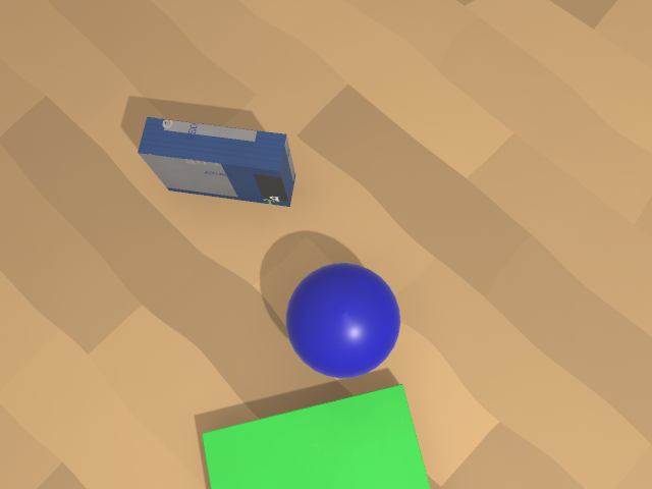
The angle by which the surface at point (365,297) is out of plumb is 65°.
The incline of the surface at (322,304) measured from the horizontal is 21°.
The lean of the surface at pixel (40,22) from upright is 90°.
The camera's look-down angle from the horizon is 74°.
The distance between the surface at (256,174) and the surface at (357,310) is 104mm.
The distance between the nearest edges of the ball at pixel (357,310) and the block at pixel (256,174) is 56mm.
